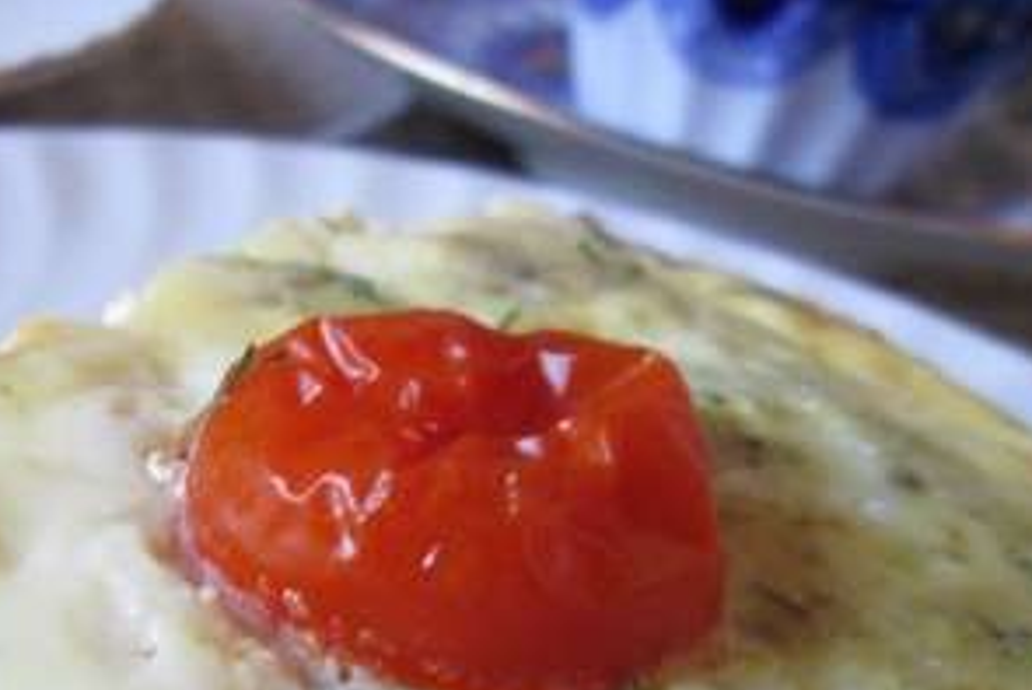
(1) From this vantage point, how far off is the roasted cherry tomato half at x=463, y=509 in m?
Solution: Around 0.163 metres.
